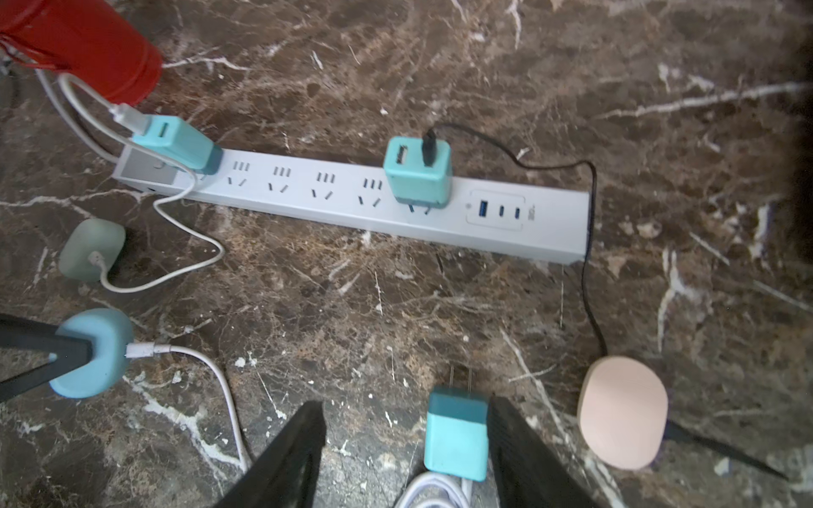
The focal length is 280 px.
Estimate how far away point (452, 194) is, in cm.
21.6
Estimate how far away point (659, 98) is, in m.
0.238
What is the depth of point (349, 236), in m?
0.257
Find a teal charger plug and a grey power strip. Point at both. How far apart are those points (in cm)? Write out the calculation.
Teal charger plug: pixel (170, 136), depth: about 21.8 cm
Grey power strip: pixel (526, 221), depth: about 20.2 cm
Offset across the image: about 27.3 cm
Depth offset = 21.8 - 20.2 = 1.6 cm
Total distance = sqrt(offset across the image^2 + depth offset^2) = sqrt(27.3^2 + 1.6^2) = 27.3 cm
